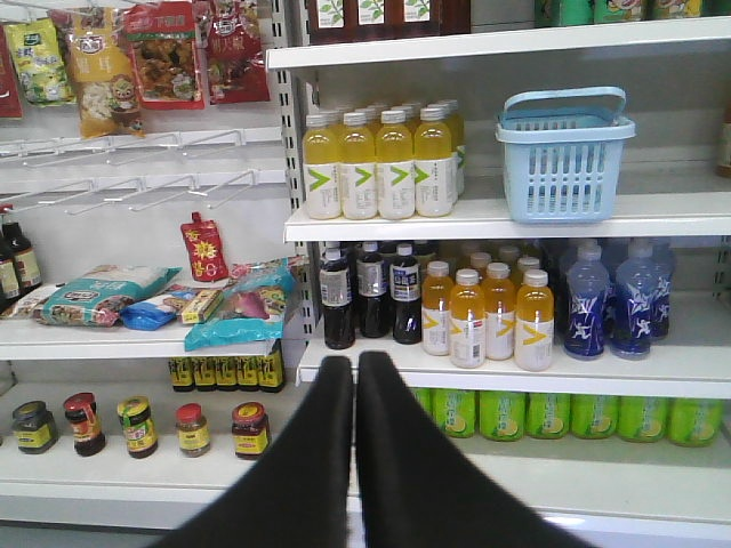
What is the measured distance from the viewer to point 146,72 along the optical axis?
123.4cm

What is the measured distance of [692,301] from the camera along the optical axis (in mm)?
1243

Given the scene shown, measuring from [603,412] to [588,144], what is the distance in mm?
642

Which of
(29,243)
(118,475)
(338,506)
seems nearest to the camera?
(338,506)

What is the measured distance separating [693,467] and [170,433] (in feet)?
3.705

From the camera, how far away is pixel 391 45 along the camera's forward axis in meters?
0.866

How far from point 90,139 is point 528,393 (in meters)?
1.148

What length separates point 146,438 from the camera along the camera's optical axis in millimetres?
1261

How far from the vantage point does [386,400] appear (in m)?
0.094

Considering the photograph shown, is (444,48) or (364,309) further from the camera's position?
(364,309)

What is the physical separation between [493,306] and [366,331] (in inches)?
11.38

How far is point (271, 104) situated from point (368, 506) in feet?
4.197

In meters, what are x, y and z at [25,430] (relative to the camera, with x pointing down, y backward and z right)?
(0.410, -1.301, -0.742)

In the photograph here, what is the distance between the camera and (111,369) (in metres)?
1.592

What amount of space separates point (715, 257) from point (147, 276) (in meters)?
1.297

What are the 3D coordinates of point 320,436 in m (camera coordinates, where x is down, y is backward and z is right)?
(0.027, -0.083, -0.004)

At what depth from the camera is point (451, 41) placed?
0.853 metres

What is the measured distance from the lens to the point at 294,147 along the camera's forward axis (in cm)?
129.7

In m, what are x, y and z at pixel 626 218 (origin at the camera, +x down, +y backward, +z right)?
(-0.053, -0.907, 0.442)

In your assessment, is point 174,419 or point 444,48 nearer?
point 444,48

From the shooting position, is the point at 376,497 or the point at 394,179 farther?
the point at 394,179

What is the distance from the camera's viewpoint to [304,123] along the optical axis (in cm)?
130.8

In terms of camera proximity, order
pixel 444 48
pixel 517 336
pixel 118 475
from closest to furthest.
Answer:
pixel 444 48 → pixel 517 336 → pixel 118 475
